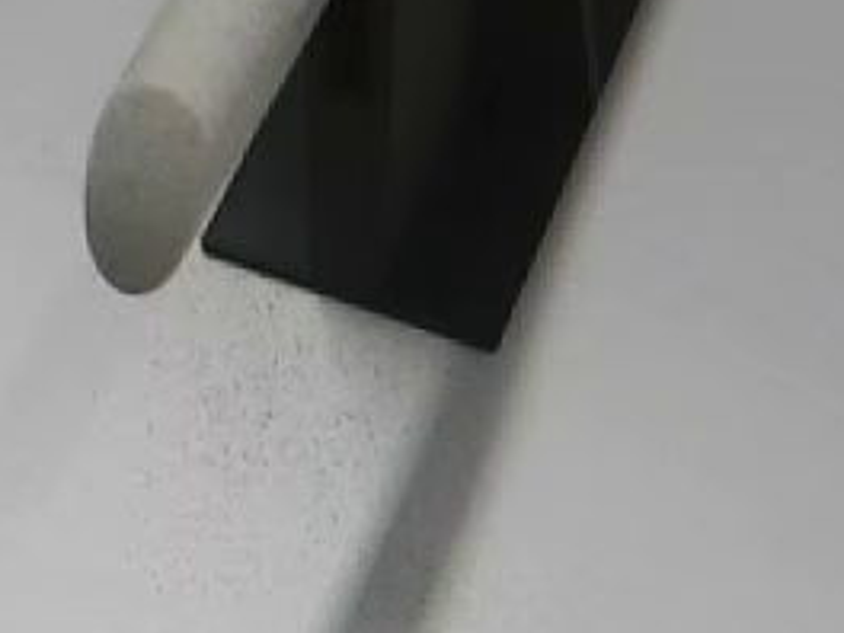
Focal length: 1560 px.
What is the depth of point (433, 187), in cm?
39.1
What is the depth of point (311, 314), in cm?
38.9
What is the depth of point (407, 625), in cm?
35.7
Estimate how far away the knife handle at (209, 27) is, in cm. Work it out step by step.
True size ≈ 2.1 cm
Edge pixels: (166, 4), (289, 71)
Size in the image = √((289 − 166)² + (71 − 4)²) = 140 px
Depth = focal length × true size ÷ size in the image = 1560 × 2.1 ÷ 140 = 23.4 cm
